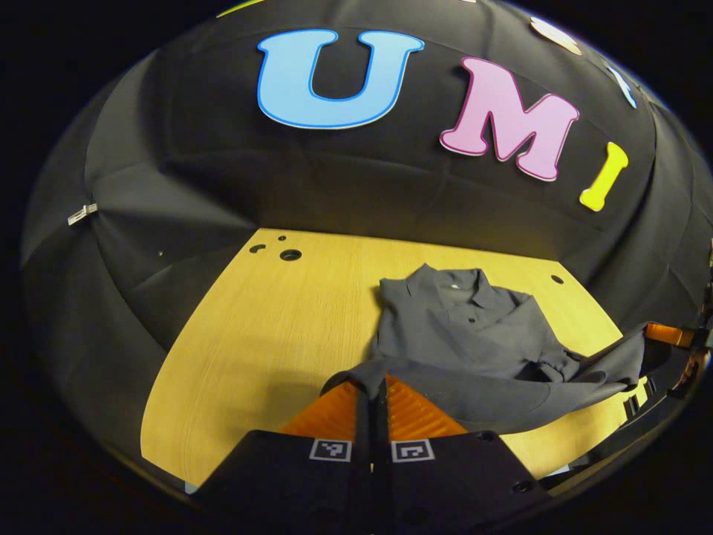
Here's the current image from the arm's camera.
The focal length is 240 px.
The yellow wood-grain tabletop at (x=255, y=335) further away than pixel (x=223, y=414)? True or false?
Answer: true
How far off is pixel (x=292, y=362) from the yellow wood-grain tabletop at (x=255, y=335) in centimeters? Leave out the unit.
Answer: 8.9
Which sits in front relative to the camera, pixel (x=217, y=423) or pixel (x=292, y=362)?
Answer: pixel (x=217, y=423)
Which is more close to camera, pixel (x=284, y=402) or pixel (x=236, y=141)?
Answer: pixel (x=284, y=402)
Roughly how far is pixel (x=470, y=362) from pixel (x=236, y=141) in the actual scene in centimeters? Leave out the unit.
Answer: 68.2
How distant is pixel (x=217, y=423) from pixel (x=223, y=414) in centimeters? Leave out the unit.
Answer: 2.1
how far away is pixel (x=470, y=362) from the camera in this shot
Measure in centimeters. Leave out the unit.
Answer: 31.8
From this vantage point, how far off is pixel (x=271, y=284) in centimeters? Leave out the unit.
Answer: 48.0
